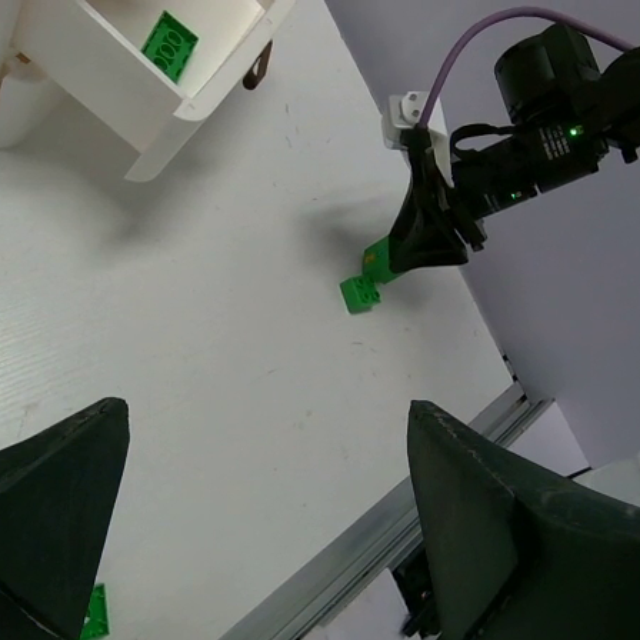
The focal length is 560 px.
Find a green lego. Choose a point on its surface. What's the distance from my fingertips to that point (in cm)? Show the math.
Where the fingertips would meet: pixel (264, 411), depth: about 14.9 cm
Green lego: pixel (170, 43), depth: about 41.3 cm
Ahead = object depth - fingertip depth = 41.3 - 14.9 = 26.4 cm
Right of the fingertips: about -7.9 cm
Down from the fingertips: about -24.3 cm
Distance = sqrt(ahead^2 + right^2 + down^2) = sqrt(26.4^2 + (-7.9)^2 + (-24.3)^2) = 36.7 cm
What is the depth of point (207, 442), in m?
0.442
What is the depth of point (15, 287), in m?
0.390
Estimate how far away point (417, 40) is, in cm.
71.2
